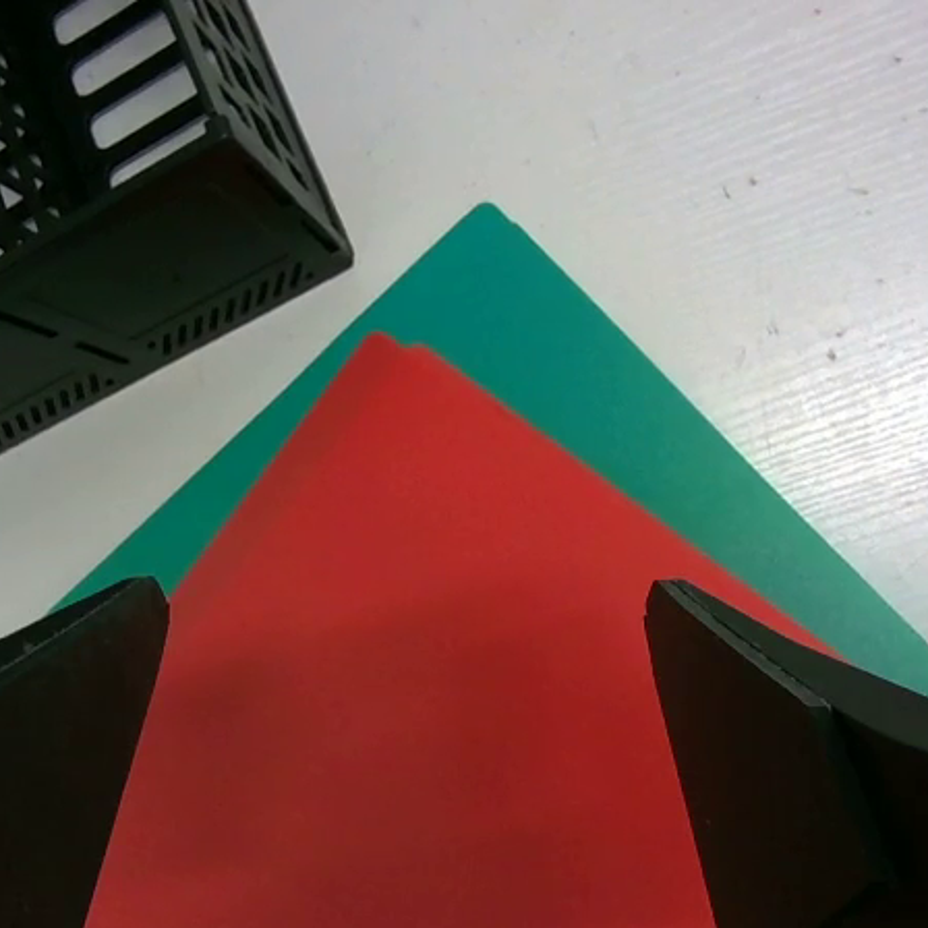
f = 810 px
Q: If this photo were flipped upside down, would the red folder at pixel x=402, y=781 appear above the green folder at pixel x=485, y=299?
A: yes
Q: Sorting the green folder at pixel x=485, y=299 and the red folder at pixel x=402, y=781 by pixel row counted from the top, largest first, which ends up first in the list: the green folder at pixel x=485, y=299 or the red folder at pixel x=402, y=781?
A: the red folder
